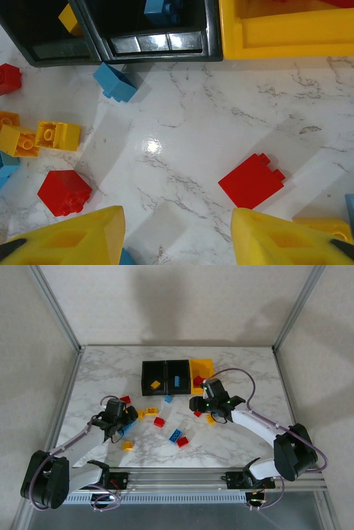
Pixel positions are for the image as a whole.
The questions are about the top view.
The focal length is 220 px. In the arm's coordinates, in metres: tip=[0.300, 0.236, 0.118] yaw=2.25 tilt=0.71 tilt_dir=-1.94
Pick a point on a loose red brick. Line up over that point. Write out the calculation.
Loose red brick: pixel (251, 180)
Going straight down, the gripper lands at: (227, 195)
Offset right in the image ≈ 0.022 m
Offset up in the image ≈ 0.013 m
Image right, in the arm's axes = (cos(yaw), sin(yaw)) = (cos(2.25), sin(2.25)) = (-0.628, 0.778)
Image up, in the arm's axes = (-sin(yaw), cos(yaw)) = (-0.778, -0.628)
Move = offset right × image right + offset up × image up = 0.022 × (-0.628, 0.778) + 0.013 × (-0.778, -0.628) = (-0.024, 0.009) m
Target = tip + move = (0.300, 0.236) + (-0.024, 0.009) = (0.276, 0.245) m
Distance to move = √((-0.024)² + 0.009²) = 0.026 m
Lined up already (within 0.02 m)? 0.026 ≥ 0.02, so no
